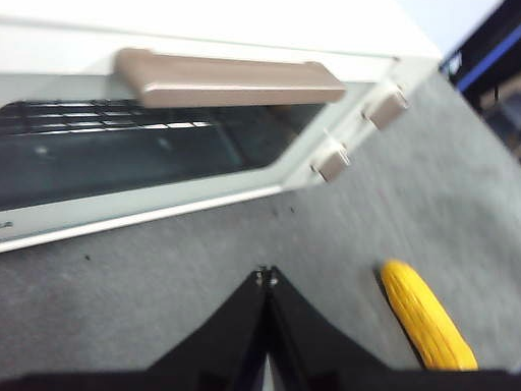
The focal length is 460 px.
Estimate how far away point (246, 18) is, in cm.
24.4
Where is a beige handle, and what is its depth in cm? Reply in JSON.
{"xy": [162, 80], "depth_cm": 19.2}
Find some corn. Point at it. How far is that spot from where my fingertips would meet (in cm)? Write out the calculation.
Where the fingertips would meet: at (269, 299), depth ≈ 12.3 cm
Corn: at (443, 348), depth ≈ 43.0 cm
Forward = object depth - fingertip depth = 43.0 - 12.3 = 30.7 cm
Right of the fingertips ≈ 16.3 cm
Down from the fingertips ≈ 11.9 cm
Distance = sqrt(forward^2 + right^2 + down^2) = sqrt(30.7^2 + 16.3^2 + 11.9^2) = 36.7 cm
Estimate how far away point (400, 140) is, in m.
0.70
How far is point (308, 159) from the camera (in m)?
0.42
